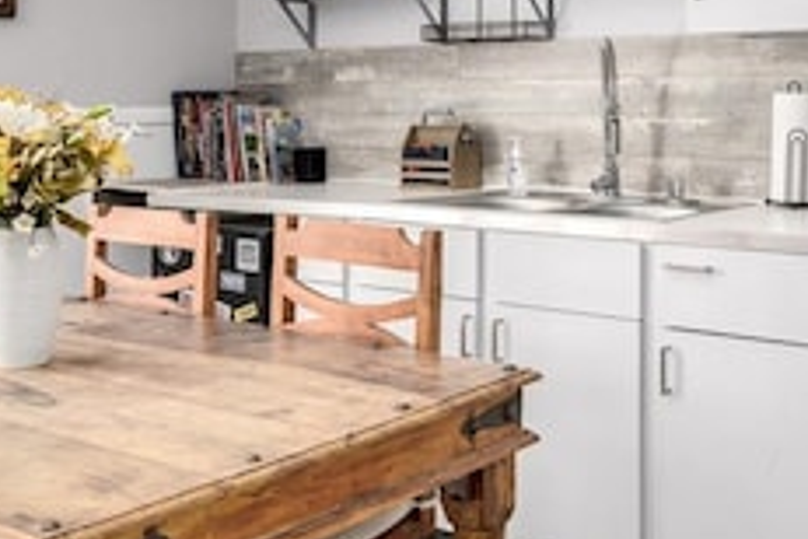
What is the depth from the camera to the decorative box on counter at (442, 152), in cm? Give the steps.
Opposite edges: (399, 153), (484, 152)
Real size parallel to the image plane ≈ 26.5 cm
Size in the image = √((484 − 399)² + (153 − 152)²) = 85 px
Focal length ≈ 1190 px
Depth = focal length × real size ÷ size in the image = 1190 × 26.5 ÷ 85 = 371.0 cm
